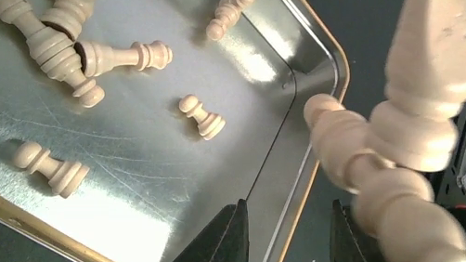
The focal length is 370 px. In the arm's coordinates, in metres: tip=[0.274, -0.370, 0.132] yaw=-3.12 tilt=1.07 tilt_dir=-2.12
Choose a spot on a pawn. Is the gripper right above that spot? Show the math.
Pawn: at (211, 123)
Spot straight below the gripper: (290, 224)
Gap right in the image: about 0.038 m, after correcting for the viewing angle (in raw pixels, the point is left of the landing spot)
Gap up in the image: about 0.060 m
Image right, in the arm's axes = (cos(yaw), sin(yaw)) = (cos(-3.12), sin(-3.12)) = (-1.000, -0.022)
Image up, in the arm's axes = (-sin(yaw), cos(yaw)) = (0.022, -1.000)
Move = gap right * image right + gap up * image up = 0.038 * (-1.000, -0.022) + 0.060 * (0.022, -1.000) = (-0.037, -0.061) m
Goal = tip + move = (0.274, -0.370) + (-0.037, -0.061) = (0.237, -0.431) m
Length of the move = sqrt((-0.037)^2 + (-0.061)^2) = 0.071 m
Lined up (within 0.02 m)? 0.071 >= 0.02, so no
